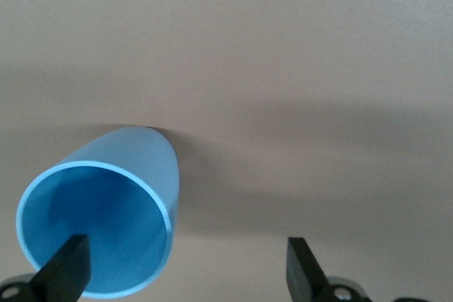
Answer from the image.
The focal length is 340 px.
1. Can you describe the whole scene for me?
A plain blue cup is on the left, with its open end facing the lower left of the view. It is on a bare, light greyish-beige surface with soft shadows stretching to the right. Two black gripper fingers reach in from the bottom edge, and nothing else is on the surface.
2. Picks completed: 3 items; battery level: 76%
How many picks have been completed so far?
3 items
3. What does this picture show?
A blue cup sits on a plain greyish surface, with two black gripper fingers at the bottom edge of the view.
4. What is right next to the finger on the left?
A blue cup
5. From the camera, how far is the mid-blue cup seen at column 100, row 215? Report lengths in cm. Roughly is fine.
~23 centimeters.
